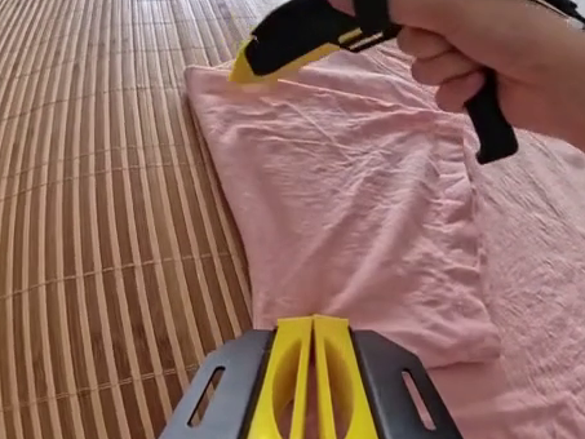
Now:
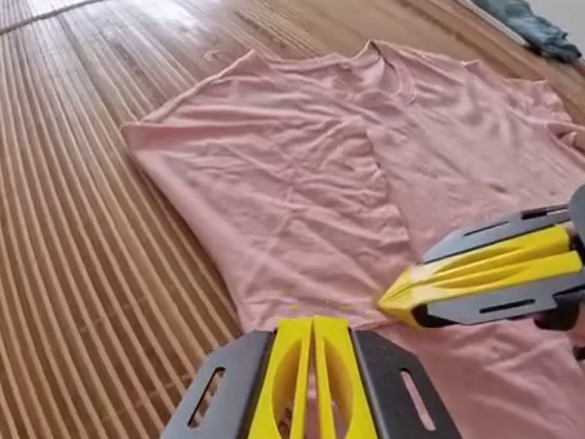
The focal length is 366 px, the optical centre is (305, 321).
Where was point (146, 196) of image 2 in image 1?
[193, 142]
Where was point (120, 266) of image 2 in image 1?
[137, 213]
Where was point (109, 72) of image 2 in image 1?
[194, 10]
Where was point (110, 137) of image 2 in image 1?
[174, 73]
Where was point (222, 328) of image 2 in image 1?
[236, 320]
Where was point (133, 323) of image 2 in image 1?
[131, 285]
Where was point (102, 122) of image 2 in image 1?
[171, 56]
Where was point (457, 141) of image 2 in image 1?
[558, 179]
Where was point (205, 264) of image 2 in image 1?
[238, 236]
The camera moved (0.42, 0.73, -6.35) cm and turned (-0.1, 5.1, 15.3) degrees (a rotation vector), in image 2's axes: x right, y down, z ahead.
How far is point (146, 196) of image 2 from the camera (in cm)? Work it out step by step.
In image 1: (193, 142)
Lens distortion: too large to triangulate
Estimated depth: about 31.4 cm
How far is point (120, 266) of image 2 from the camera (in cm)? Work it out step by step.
In image 1: (137, 213)
Lens distortion: too large to triangulate
Estimated depth: about 28.1 cm
